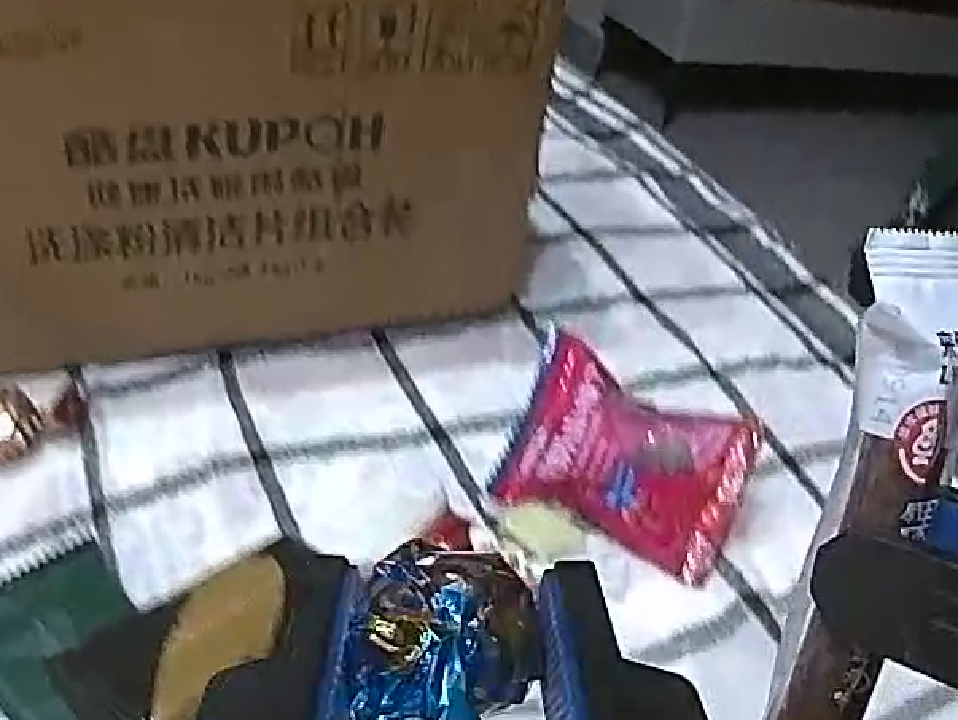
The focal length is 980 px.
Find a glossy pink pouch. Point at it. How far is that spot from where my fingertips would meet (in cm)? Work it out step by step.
Where the fingertips would meet: pixel (446, 596), depth ≈ 13.1 cm
Glossy pink pouch: pixel (621, 450), depth ≈ 29.0 cm
Forward = object depth - fingertip depth = 29.0 - 13.1 = 15.9 cm
Right of the fingertips ≈ 5.2 cm
Down from the fingertips ≈ -0.2 cm
Total distance = sqrt(forward^2 + right^2 + down^2) = sqrt(15.9^2 + 5.2^2 + (-0.2)^2) = 16.7 cm
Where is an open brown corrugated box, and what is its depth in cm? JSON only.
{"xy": [204, 118], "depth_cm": 29.0}
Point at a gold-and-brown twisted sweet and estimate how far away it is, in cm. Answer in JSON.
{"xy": [0, 432], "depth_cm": 28.9}
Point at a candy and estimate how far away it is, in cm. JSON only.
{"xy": [417, 644], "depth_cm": 11.1}
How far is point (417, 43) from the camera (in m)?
0.299
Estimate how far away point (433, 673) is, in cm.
11.0
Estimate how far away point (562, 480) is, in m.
0.293
